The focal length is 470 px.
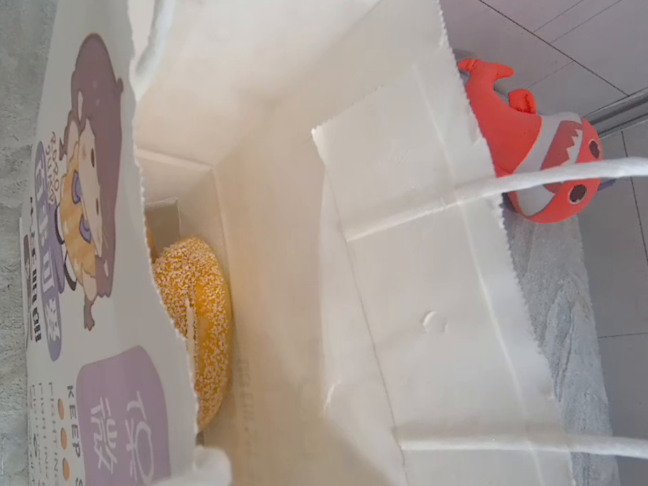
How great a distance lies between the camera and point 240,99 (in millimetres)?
261

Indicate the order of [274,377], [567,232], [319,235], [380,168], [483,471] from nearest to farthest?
[483,471], [380,168], [319,235], [274,377], [567,232]

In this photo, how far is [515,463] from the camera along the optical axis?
194 mm

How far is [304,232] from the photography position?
26.0 centimetres

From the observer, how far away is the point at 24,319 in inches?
11.16

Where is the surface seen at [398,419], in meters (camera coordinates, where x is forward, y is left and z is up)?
(0.225, -0.030, -0.074)

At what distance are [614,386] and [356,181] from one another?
79.3 cm

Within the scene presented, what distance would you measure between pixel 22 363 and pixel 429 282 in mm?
262

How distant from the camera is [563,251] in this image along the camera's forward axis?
82.2 centimetres

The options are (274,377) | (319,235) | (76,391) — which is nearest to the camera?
(76,391)

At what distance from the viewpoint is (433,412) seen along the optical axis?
0.21 m

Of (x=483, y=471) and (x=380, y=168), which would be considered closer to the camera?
(x=483, y=471)

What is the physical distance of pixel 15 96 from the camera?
0.32 metres

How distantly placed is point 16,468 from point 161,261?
0.534ft

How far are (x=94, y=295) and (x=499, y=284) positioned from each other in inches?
6.01

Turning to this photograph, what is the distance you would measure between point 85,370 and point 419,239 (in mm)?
147

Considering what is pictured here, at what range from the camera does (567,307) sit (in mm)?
789

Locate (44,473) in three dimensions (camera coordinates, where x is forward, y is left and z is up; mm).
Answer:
(210, 142, -112)

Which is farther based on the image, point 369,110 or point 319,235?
point 319,235

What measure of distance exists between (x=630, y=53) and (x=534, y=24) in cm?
16.0

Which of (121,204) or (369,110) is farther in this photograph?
(369,110)

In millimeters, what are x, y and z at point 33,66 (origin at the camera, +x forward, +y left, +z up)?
(333, 229, 134)

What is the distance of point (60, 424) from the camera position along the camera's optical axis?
0.564ft
